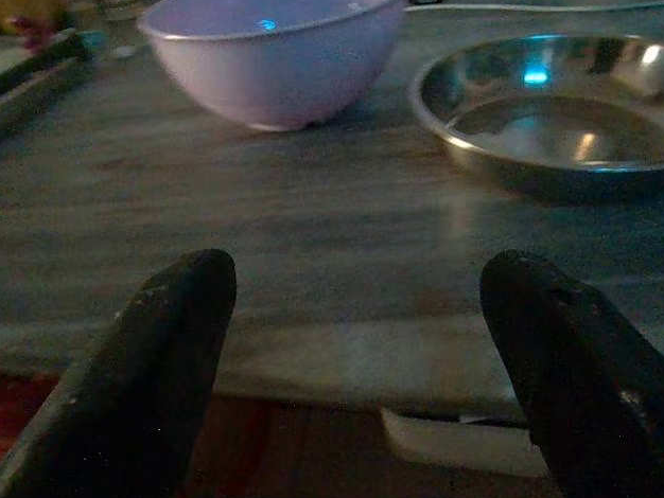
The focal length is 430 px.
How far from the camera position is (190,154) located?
0.772ft

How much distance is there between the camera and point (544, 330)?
0.239 ft

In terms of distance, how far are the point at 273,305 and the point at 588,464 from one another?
0.10m

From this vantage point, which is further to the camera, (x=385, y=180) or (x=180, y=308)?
(x=385, y=180)

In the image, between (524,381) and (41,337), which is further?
(41,337)

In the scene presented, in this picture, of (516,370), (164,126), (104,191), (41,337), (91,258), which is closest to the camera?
(516,370)

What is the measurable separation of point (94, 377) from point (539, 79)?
246mm

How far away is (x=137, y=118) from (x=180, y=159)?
0.07 m

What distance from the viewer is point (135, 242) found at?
0.18 meters

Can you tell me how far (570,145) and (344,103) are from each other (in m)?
0.11

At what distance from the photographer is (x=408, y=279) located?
149mm

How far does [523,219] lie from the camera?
0.539ft

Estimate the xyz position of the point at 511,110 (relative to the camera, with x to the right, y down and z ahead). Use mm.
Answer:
(93, -71, 220)

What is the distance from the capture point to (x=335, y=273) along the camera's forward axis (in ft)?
0.51

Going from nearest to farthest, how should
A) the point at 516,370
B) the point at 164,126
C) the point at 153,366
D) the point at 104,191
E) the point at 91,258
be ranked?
1. the point at 153,366
2. the point at 516,370
3. the point at 91,258
4. the point at 104,191
5. the point at 164,126

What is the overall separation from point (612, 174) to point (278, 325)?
0.12 meters

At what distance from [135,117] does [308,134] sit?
0.416 ft

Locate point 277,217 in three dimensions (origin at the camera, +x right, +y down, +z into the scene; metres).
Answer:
(-0.023, -0.013, 0.184)

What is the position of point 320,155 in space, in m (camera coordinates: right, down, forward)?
(-0.006, -0.047, 0.217)

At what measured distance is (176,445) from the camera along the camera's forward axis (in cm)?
6.8

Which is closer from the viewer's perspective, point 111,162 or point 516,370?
point 516,370

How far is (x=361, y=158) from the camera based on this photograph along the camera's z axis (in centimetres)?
21.0

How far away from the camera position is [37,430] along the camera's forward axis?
0.172 ft
